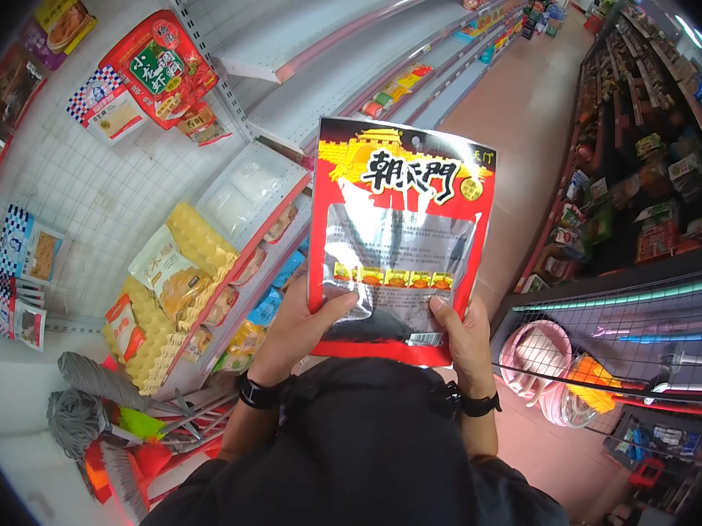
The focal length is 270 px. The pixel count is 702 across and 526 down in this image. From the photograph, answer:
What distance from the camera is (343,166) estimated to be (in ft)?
0.813

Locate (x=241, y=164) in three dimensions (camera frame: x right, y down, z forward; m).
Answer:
(-0.366, -0.329, 0.804)

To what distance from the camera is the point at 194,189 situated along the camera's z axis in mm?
814

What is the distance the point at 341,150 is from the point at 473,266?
0.185 metres

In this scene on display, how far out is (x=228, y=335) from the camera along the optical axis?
984 millimetres

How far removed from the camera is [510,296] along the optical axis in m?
1.259

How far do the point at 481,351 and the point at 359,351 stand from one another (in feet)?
0.475

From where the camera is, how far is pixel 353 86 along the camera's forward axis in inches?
28.37

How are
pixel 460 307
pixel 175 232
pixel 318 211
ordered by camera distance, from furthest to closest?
pixel 175 232 > pixel 460 307 > pixel 318 211

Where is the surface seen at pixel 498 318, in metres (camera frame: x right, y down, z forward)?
(0.772, 0.293, 1.242)

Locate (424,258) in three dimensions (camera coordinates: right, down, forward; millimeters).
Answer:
(75, -4, 269)

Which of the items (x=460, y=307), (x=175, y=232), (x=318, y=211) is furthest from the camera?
(x=175, y=232)

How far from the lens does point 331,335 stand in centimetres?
29.5

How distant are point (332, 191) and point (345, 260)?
0.228ft

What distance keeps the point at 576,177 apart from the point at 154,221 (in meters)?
2.162

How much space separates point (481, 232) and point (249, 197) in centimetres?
69.4

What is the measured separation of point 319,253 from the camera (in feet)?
0.890

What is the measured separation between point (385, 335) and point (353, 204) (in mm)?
142

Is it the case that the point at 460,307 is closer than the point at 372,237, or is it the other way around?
the point at 372,237

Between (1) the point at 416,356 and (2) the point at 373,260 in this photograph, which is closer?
(2) the point at 373,260

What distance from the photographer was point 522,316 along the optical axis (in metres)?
1.021

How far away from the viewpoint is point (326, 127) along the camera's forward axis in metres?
0.230

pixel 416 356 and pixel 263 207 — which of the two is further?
pixel 263 207
